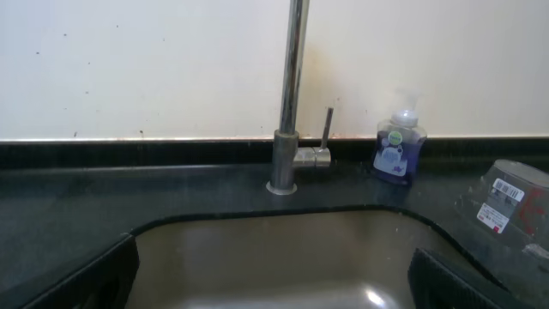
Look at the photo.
**Which way, and how far, should the hand shift sideways to be centered on the soap bottle? Use a full sentence.**
Seen from the wrist camera, the soap bottle is offset from the fingertips by 208 mm to the right.

**Camera-to-faucet range? Use a full sentence.**
Seen from the camera, the faucet lies at a depth of 421 mm.

**how far ahead along the gripper direction is the soap bottle
Use a full sentence.**
Projected onto the approach axis, the distance from the fingertips to the soap bottle comes to 363 mm.

**Does the end effector need a leftward or rightward shift to align with the sink basin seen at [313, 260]? Use a full sentence.**
In this image, the sink basin sits on the gripper's right.

